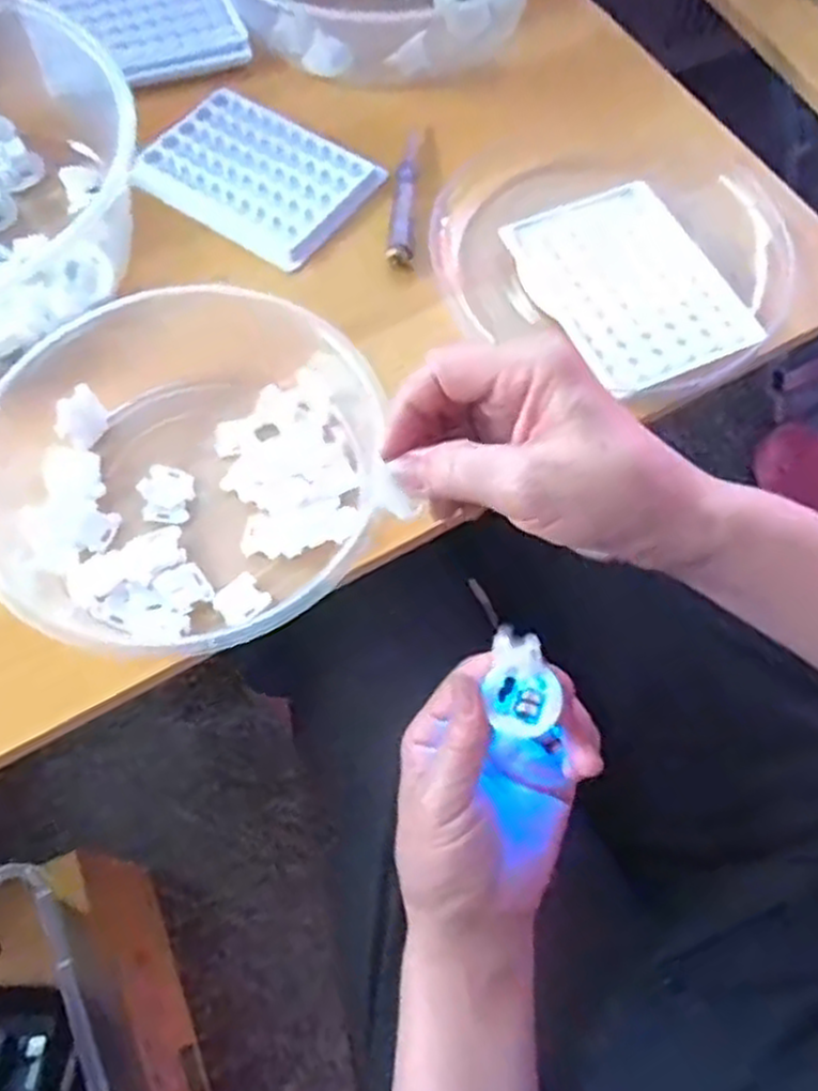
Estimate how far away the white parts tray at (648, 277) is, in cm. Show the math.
Edge pixels: (498, 231), (765, 338)
Physical size ≈ 16.2 cm
Size in pixels = √((765 - 498)² + (338 - 231)²) = 288 px
Focal length ≈ 820 px
Depth = focal length × physical size / size in pixels = 820 × 16.2 / 288 = 46.1 cm
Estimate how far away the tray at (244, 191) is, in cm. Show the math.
Edge pixels: (164, 130), (339, 229)
Physical size ≈ 12.1 cm
Size in pixels = √((339 - 164)² + (229 - 130)²) = 201 px
Depth = focal length × physical size / size in pixels = 820 × 12.1 / 201 = 49.4 cm
